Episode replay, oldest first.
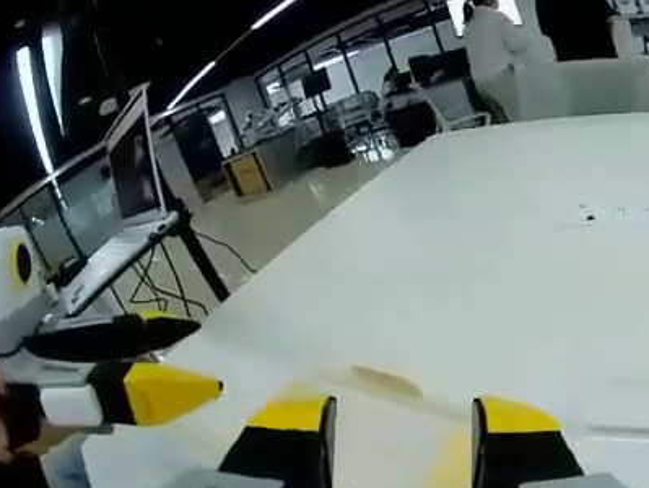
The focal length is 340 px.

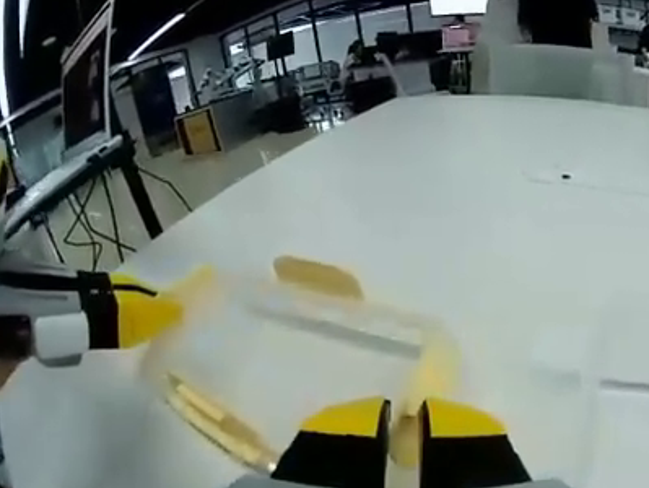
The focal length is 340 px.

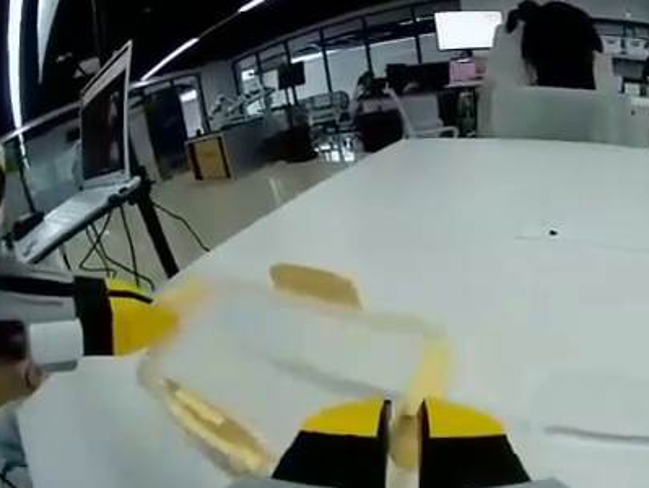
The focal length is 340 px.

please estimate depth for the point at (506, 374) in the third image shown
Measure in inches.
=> 8.3
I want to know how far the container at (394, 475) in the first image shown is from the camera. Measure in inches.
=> 7.3
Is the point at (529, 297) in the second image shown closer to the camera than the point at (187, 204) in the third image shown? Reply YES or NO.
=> YES
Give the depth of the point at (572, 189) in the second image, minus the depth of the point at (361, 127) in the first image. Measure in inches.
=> -164.4
